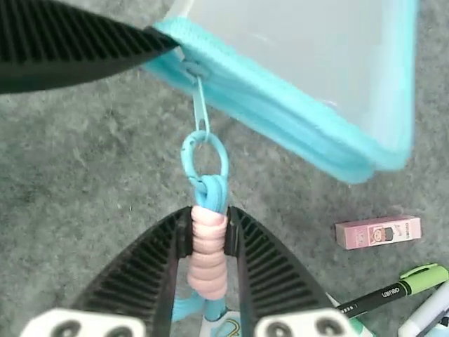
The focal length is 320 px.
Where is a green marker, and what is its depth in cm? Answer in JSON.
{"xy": [396, 286], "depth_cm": 23.2}
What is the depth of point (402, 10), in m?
0.231
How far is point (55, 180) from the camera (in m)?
0.209
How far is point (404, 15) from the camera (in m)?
0.231
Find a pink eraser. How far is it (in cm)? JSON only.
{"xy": [379, 232], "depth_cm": 22.9}
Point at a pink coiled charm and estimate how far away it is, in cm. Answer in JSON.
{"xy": [208, 256], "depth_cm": 12.5}
